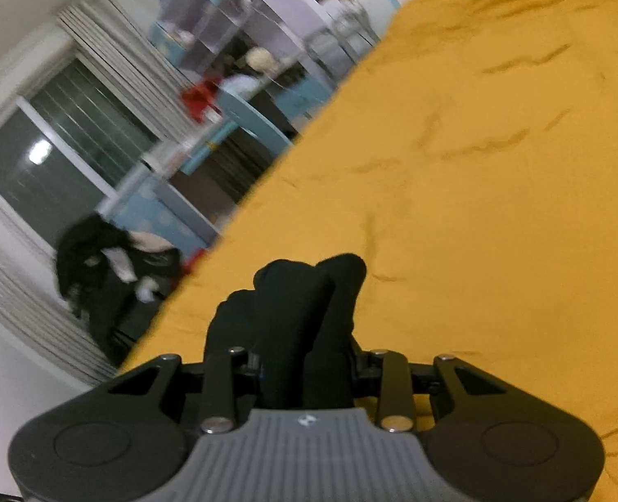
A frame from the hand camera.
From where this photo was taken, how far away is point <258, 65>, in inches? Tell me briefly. Measured from the camera, point <258, 65> is 60.8 in away.
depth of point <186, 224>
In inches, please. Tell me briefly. Point <186, 224> appears at a camera distance of 92.3 in.
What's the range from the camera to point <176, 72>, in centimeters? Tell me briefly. From where the picture was taken, point <176, 72> is about 216.4 cm away.
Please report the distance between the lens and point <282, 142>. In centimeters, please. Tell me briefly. The z-distance from the camera to point <282, 142> is 105.6 cm.
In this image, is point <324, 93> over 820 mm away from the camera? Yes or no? Yes.
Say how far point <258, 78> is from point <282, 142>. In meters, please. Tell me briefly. The segment joining point <258, 78> and point <282, 142> has a length of 1.028 m.
